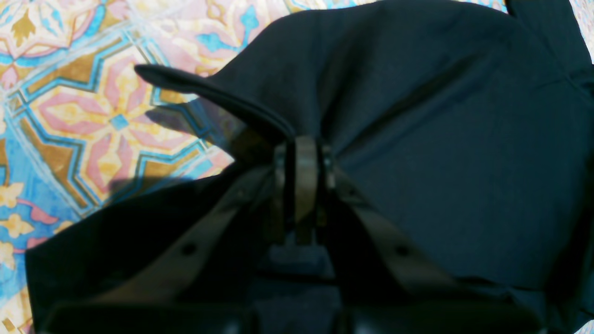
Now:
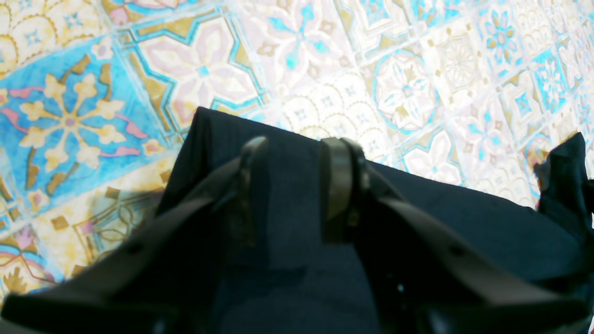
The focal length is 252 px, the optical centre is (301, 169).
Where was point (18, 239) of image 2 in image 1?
out of view
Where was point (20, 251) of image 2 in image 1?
out of view
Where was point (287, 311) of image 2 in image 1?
out of view
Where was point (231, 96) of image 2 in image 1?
[163, 147]
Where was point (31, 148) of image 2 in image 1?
out of view
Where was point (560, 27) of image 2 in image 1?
out of view
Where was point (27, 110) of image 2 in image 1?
out of view
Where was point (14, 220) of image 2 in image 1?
out of view
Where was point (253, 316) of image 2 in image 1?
out of view
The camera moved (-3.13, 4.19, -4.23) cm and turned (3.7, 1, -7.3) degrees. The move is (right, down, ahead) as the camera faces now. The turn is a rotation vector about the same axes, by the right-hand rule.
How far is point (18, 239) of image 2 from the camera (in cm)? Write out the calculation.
Match in image 1: out of view, so can't triangulate
Depth: about 15.0 cm
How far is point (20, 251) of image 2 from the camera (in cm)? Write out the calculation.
Match in image 1: out of view, so can't triangulate
Depth: about 15.1 cm
